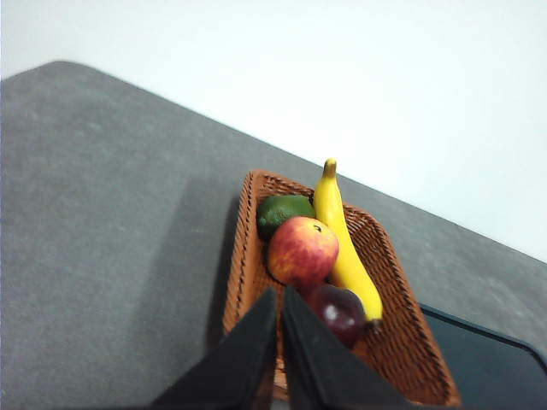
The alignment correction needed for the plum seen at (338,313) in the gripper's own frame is 1.8 inches to the right and 4.7 inches down.
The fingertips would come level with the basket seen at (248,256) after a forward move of 7.4 inches.
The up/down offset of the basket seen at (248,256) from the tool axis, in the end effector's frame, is 3.3 inches down.
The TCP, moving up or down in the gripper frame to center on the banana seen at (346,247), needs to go 4.9 inches down.
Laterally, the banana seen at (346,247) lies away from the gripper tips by 2.9 inches to the right.
